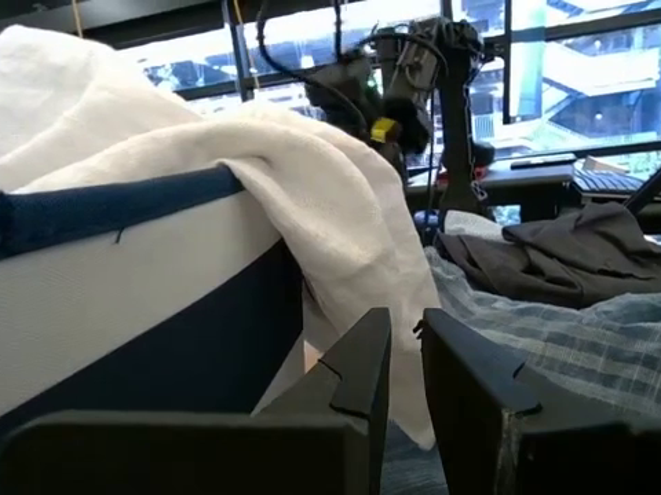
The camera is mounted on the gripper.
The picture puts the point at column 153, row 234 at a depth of 0.103m.
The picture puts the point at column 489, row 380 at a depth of 0.064m.
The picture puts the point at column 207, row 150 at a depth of 0.136m.
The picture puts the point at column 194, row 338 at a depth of 0.124m.
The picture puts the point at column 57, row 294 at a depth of 0.082m.
